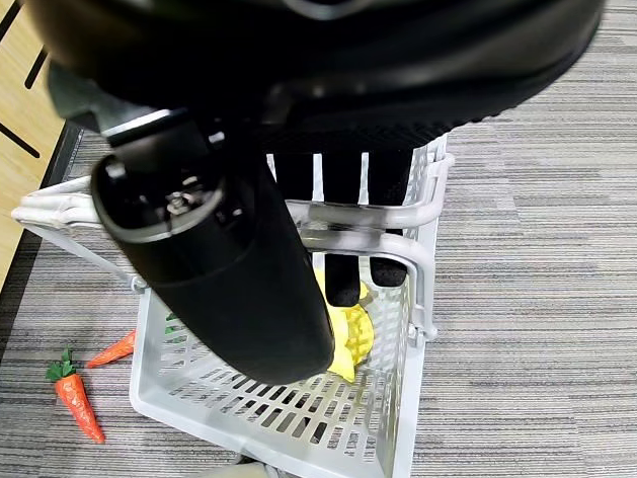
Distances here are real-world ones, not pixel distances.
Q: Let me check the distance from the point at column 522, row 313 to the point at column 40, row 401.
A: 1002 mm
Q: Give the depth of the point at column 313, row 357 relative to the camera.
A: 104 mm
Q: In three-dimensional space, how far apart are the point at column 621, row 306 and the point at column 404, row 449?
A: 717 mm
Q: Which has more distance from the camera: the point at column 529, row 283 or the point at column 32, row 204?
A: The point at column 529, row 283
Q: If I'm looking through this camera, how far away is the point at column 522, row 313?
A: 641 mm
Q: The point at column 32, row 204 and the point at column 313, row 357: distance?
A: 217 mm
